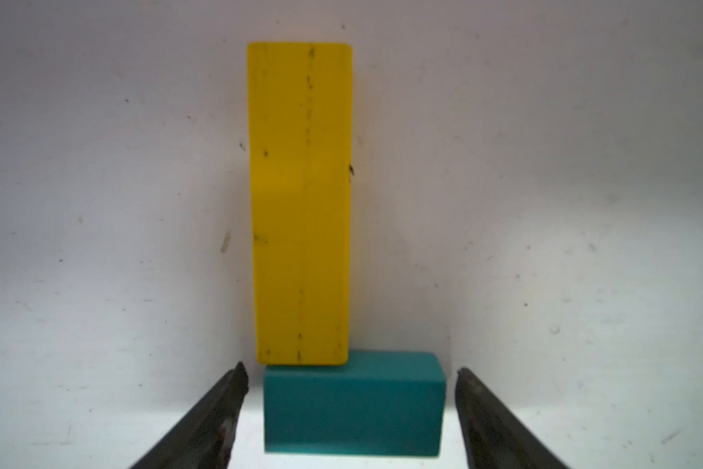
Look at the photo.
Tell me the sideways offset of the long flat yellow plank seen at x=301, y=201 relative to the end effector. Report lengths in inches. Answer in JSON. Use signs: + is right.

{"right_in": -0.5}

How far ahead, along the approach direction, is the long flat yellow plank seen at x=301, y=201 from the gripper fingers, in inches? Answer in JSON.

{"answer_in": 0.4}

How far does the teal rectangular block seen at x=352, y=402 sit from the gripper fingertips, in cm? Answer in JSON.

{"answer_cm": 0.9}

